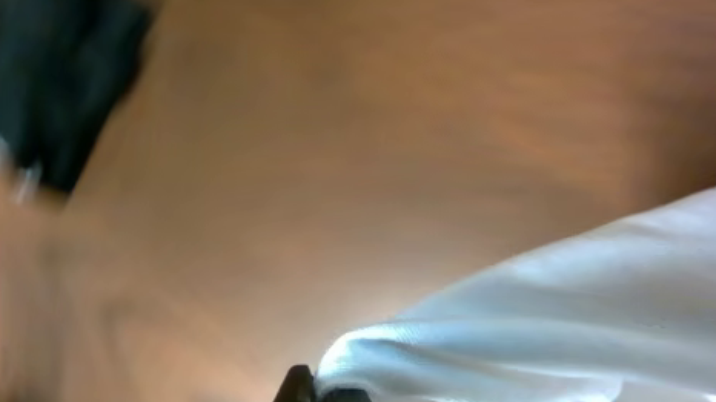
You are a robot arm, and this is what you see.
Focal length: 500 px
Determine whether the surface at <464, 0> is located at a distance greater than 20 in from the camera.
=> no
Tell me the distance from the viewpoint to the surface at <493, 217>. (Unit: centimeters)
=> 23.8 cm
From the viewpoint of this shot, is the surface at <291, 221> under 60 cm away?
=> yes
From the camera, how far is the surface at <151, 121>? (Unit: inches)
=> 13.7 in
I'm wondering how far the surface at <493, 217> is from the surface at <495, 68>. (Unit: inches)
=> 2.8 in
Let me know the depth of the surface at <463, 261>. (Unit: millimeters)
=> 241 mm
